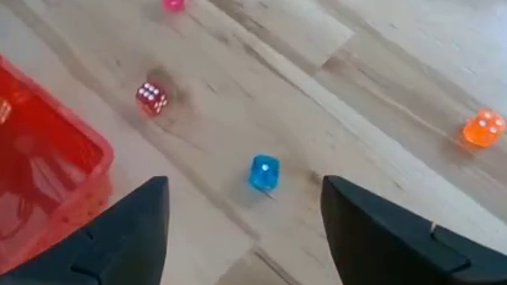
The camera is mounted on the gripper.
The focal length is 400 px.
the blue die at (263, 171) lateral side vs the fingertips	Right.
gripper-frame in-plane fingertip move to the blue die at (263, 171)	Right by 1.4 cm / down by 3.8 cm.
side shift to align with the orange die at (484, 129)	Right by 12.9 cm.
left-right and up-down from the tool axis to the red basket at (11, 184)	Left by 12.3 cm / down by 5.3 cm.
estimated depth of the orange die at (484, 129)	20.4 cm.
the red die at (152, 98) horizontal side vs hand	Left.
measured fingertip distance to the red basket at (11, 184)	16.5 cm.
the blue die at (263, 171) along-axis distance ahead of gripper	8.2 cm.
